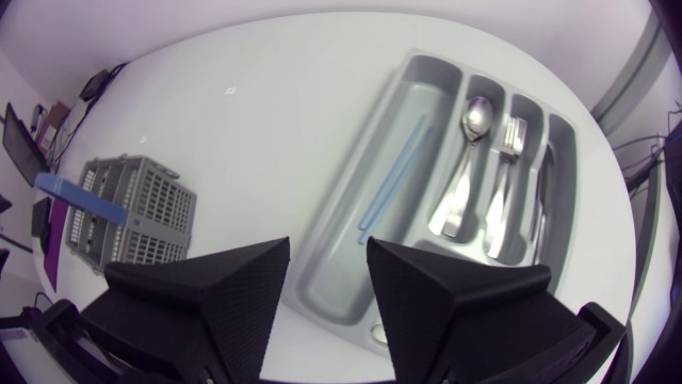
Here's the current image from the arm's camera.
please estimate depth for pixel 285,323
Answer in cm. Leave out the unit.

23.4

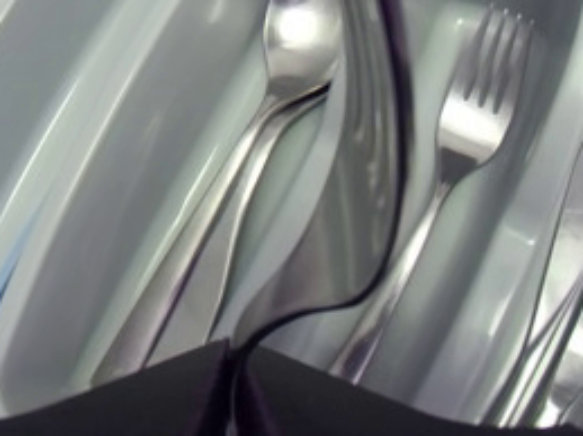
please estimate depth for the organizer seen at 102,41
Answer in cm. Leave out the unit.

22.6

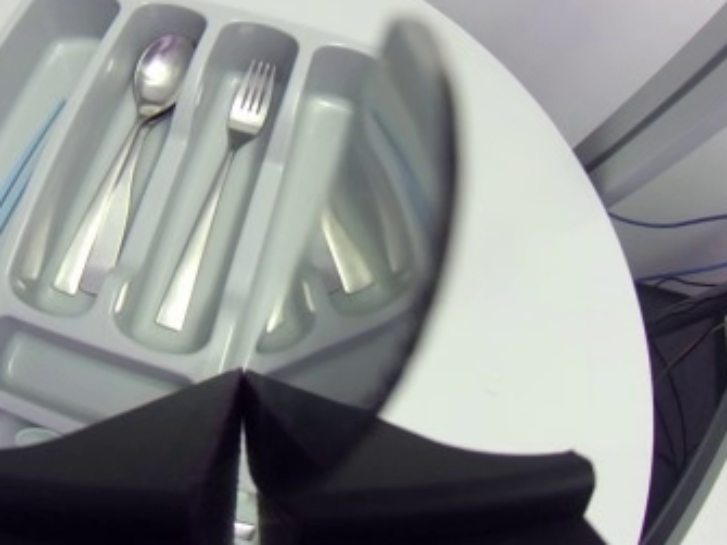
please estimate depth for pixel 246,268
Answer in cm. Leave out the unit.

28.4

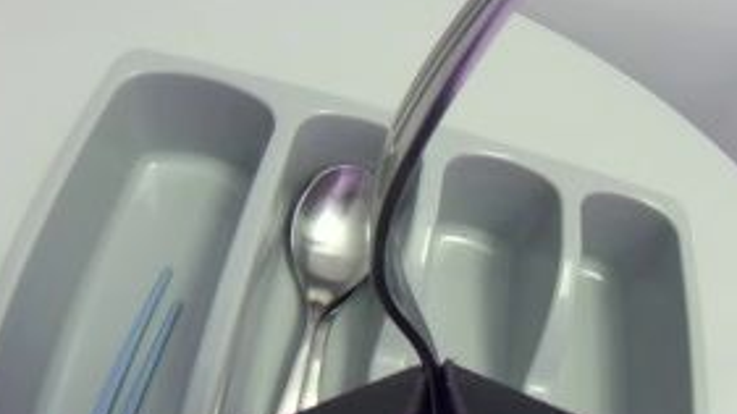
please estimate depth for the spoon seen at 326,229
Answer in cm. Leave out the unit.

26.2

